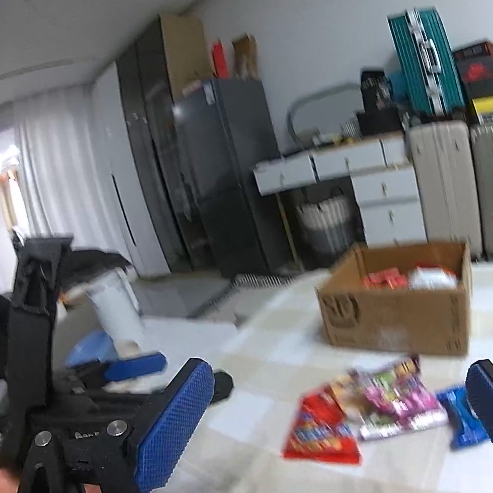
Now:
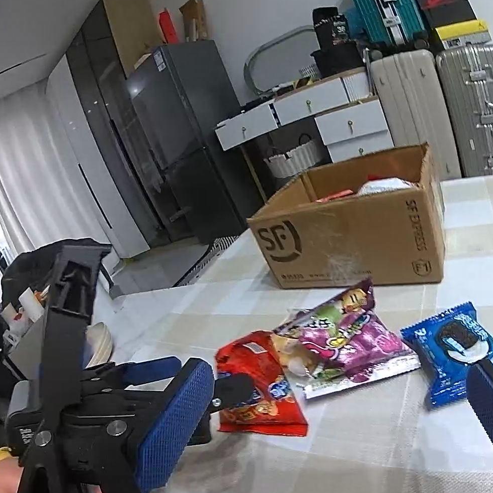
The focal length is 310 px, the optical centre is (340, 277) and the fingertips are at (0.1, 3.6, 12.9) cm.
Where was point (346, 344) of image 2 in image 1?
[397, 401]
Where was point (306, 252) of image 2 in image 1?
[362, 323]
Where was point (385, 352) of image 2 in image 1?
[426, 409]
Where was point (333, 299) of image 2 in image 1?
[389, 366]
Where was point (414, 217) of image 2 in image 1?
[454, 309]
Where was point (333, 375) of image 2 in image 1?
[385, 422]
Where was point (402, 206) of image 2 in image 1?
[447, 300]
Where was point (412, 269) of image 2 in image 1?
[445, 345]
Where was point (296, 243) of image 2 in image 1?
[355, 314]
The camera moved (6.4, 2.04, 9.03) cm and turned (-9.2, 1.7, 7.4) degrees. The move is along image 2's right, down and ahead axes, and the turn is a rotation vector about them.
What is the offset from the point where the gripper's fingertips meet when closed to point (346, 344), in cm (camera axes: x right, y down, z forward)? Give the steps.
Match in image 1: (397, 401)
Lens distortion: too large to triangulate
Estimated depth ≈ 24.9 cm
Right of the camera = (x − centre x) × depth ÷ focal length = (346 − 340) × 24.9 ÷ 310 = 0.5 cm
Down from the camera = (y − centre y) × depth ÷ focal length = (344 − 277) × 24.9 ÷ 310 = 5.4 cm
Offset = (right, down, depth) − fingertips = (0.5, 5.4, 24.9) − (0.1, 3.6, 12.9) = (0.4, 1.8, 12.0) cm
Between the fingers? no
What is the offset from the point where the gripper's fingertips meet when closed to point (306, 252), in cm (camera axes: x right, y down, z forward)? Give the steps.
Match in image 1: (362, 323)
Lens distortion: small
Corrected for the turn = (362, 323) rotated by (9.2, -1.7, -7.4) degrees = (355, 270)
Shift in x = 355 − 306 = 49 px
Pixels from centre = 355 − 340 = 15 px
Depth = (focal length × move right − pixels from centre × move ahead) ÷ shift = (310 × 6.4 − 15 × 9.03) ÷ 49 = (1984 − 135.45) ÷ 49 = 1848.55 ÷ 49 = 37.7 cm
Right of the camera = (x − centre x) × depth ÷ focal length = (306 − 340) × 37.7 ÷ 310 = -4.1 cm
Down from the camera = (y − centre y) × depth ÷ focal length = (252 − 277) × 37.7 ÷ 310 = -3.0 cm
Offset = (right, down, depth) − fingertips = (-4.1, -3.0, 37.7) − (0.1, 3.6, 12.9) = (-4.2, -6.6, 24.8) cm
Between the fingers? no
